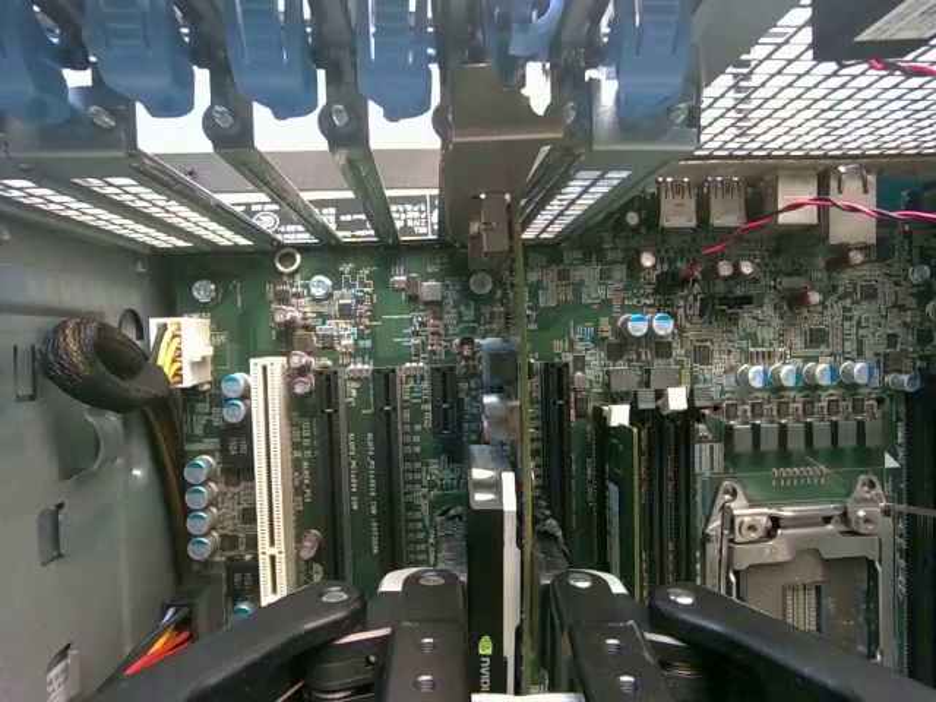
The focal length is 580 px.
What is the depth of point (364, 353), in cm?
21.1
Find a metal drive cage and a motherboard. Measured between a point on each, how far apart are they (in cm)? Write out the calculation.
Metal drive cage: at (186, 125), depth ~ 10.0 cm
Motherboard: at (717, 405), depth ~ 21.8 cm
Gap across the image ~ 15.6 cm
Depth gap = 21.8 - 10.0 = 11.8 cm
Straight-line distance = sqrt(gap across the image**2 + depth gap**2) = sqrt(15.6**2 + 11.8**2) = 19.6 cm
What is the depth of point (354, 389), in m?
0.211
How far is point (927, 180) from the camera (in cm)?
21.2
